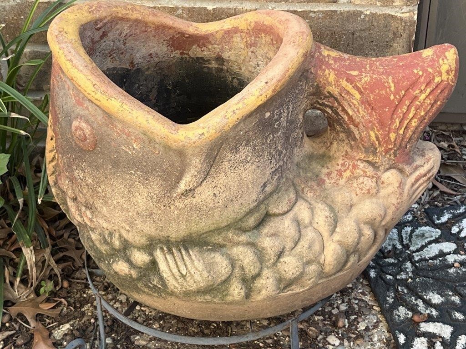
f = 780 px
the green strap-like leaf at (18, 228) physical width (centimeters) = 1.2
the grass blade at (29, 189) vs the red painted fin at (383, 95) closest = red painted fin
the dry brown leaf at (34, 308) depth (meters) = 0.802
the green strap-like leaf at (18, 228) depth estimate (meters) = 0.799
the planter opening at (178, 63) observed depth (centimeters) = 74.0
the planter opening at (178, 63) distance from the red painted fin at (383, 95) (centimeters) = 20.3
